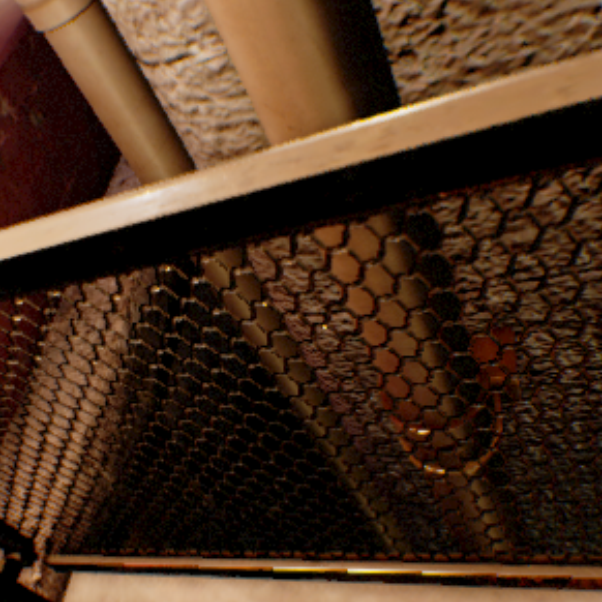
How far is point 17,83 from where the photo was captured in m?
2.68

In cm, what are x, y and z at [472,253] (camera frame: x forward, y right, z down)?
(82, 19, -5)

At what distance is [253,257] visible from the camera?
1813 mm

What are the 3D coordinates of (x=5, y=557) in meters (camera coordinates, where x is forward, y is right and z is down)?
(1.79, -0.88, 0.76)

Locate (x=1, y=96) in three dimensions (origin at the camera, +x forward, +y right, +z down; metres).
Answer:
(2.57, -1.22, -0.82)

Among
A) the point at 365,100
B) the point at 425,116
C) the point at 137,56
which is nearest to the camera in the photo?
the point at 425,116

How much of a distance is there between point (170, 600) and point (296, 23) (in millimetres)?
1541

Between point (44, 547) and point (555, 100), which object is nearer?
point (555, 100)

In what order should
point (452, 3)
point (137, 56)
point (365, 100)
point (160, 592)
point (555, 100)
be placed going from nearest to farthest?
point (555, 100) < point (365, 100) < point (452, 3) < point (137, 56) < point (160, 592)

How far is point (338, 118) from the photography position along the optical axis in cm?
99

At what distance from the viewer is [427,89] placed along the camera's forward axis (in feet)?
4.49

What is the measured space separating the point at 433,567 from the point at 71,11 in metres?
1.63

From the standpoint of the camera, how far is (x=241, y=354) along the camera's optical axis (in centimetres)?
385

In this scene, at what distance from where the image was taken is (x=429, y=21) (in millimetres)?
1272

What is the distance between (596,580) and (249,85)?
1.17m

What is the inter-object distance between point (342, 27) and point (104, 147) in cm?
255

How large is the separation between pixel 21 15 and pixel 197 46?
6.68 ft

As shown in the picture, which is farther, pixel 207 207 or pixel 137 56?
pixel 137 56

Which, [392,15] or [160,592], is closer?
[392,15]

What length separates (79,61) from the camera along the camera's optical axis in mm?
1820

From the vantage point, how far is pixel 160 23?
1297mm

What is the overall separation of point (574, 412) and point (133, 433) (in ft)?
4.80

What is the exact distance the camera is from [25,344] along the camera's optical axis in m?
2.44
